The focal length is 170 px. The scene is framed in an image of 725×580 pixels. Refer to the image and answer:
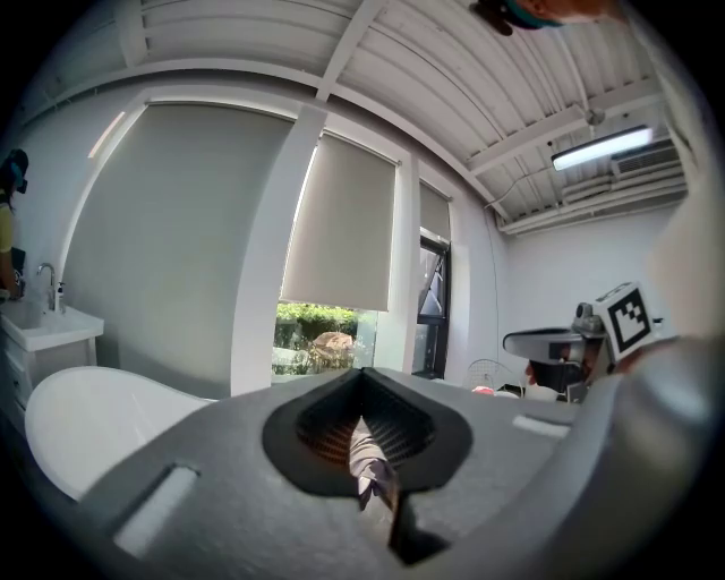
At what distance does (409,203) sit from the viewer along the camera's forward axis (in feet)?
4.21

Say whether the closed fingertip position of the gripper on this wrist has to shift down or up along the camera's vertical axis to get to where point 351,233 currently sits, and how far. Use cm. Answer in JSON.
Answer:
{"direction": "up", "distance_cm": 41.2}

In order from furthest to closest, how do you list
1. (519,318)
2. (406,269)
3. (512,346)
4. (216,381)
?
(519,318) → (406,269) → (216,381) → (512,346)

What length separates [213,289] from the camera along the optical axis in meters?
0.77

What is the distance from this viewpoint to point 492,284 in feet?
6.08

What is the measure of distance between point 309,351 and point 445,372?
4.680 ft

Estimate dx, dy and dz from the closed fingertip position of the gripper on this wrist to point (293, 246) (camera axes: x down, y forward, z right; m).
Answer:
(-0.284, 0.901, -0.427)

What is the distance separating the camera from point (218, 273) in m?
0.78

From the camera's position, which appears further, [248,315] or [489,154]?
[489,154]

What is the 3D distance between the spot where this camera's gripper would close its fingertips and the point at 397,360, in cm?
115.4

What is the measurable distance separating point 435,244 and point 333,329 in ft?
4.54

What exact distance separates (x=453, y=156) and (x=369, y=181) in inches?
38.49

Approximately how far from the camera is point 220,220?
2.628ft

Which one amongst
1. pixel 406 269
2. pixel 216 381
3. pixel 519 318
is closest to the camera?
pixel 216 381

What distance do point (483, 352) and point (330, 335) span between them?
1.72 meters

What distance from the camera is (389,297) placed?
130.5cm

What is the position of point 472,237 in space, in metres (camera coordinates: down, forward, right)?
(-0.526, 1.710, 1.273)

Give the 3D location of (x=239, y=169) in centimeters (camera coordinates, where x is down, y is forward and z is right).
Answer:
(-75.2, 85.6, -80.1)

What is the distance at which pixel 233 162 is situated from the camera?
0.83m

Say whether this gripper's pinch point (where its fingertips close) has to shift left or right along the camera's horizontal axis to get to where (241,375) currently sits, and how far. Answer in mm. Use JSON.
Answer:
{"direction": "left", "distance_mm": 588}

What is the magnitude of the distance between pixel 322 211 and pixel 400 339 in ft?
3.42

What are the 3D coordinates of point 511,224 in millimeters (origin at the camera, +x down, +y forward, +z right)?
(-881, 2000, 2257)

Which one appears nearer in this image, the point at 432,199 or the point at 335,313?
the point at 335,313

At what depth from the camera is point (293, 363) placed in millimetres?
1130

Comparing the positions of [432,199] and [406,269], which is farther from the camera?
[432,199]

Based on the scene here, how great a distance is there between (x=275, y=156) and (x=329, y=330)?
4.402 ft

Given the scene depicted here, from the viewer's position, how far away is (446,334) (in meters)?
1.69
